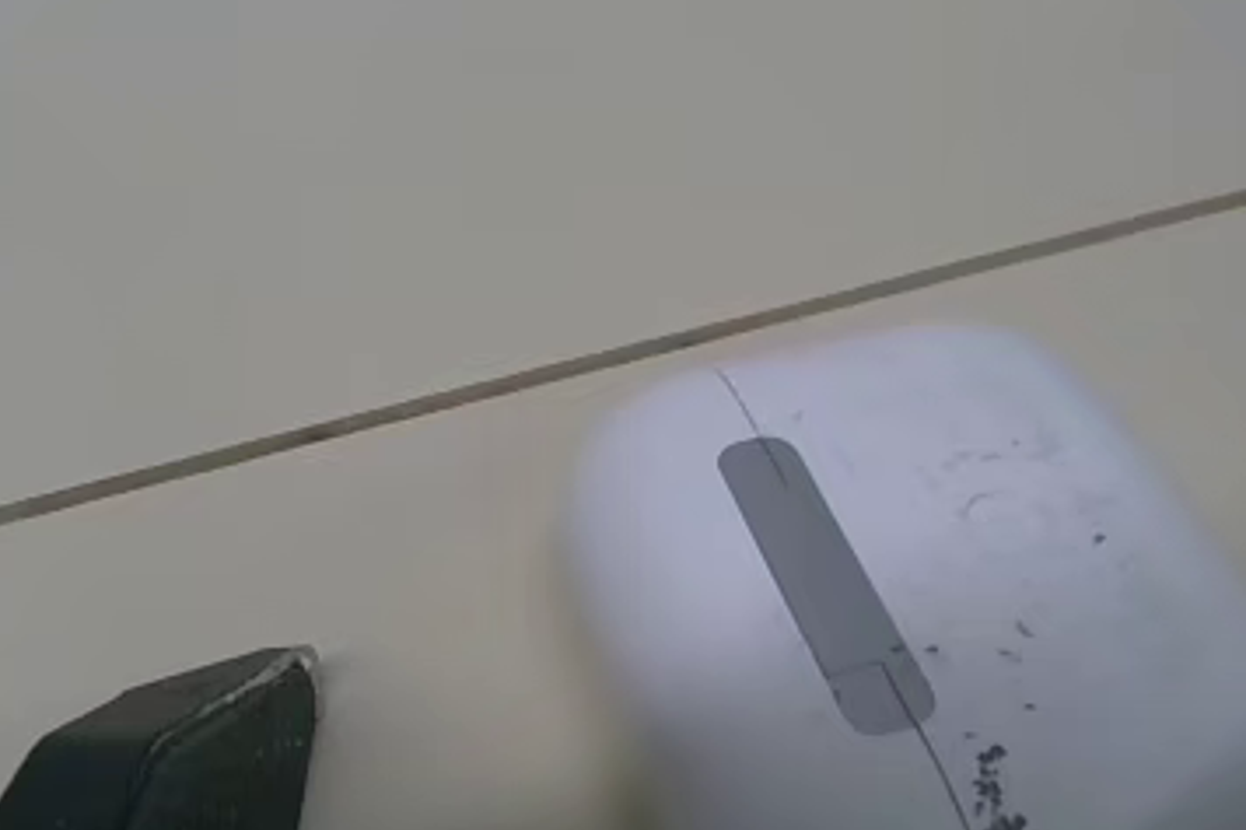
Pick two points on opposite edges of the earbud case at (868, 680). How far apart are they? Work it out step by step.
True span ≈ 4.3 cm
Edges: (630, 760), (1228, 561)
Span in pixels = sqrt((1228 - 630)^2 + (760 - 561)^2) = 630 px
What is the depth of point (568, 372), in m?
0.127
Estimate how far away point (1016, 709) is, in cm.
8.4
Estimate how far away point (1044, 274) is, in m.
0.135
